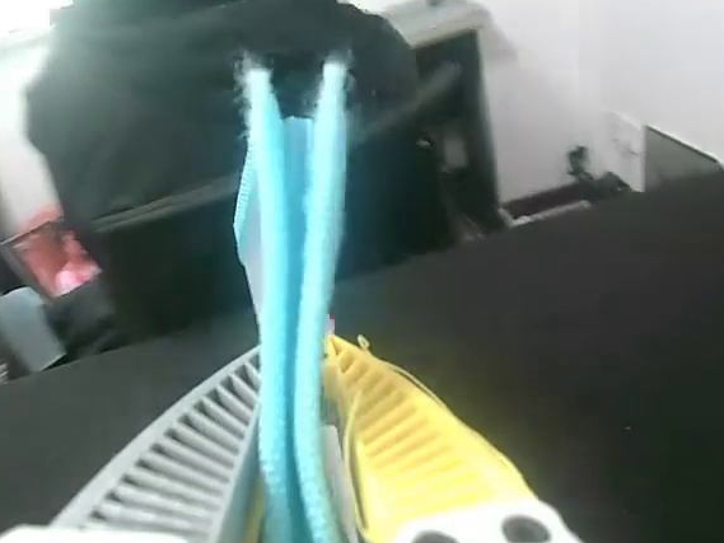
### What's the z-distance of the point at (22, 177) from the camera?
(1) 2.21m (2) 8.55m (3) 4.34m (4) 1.12m
1

### How far does the point at (503, 151) lie from the point of view of this shot?
(1) 3.54m (2) 1.86m
2

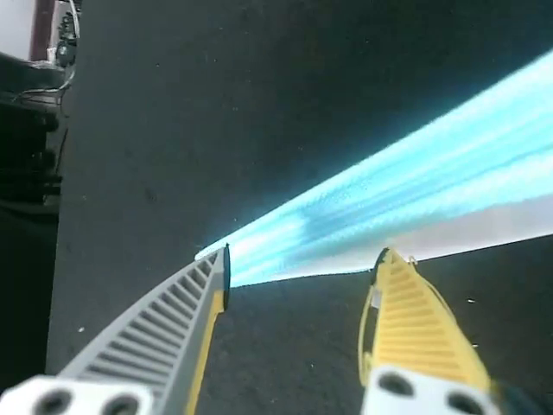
### What's the z-distance of the point at (136, 43) from the camera?
(1) 0.92m (2) 0.21m (3) 0.44m
3

### How far does the point at (287, 45) lie from the point of view of this shot?
(1) 0.33m (2) 0.67m (3) 0.16m
1

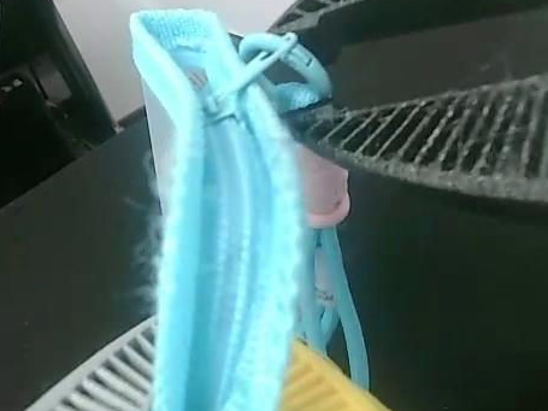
### What's the z-distance of the point at (494, 270) from the camera?
(1) 0.18m (2) 0.31m
2

### How far does the point at (299, 379) lie from the point of view of this shot?
(1) 0.10m (2) 0.04m (3) 0.07m
1

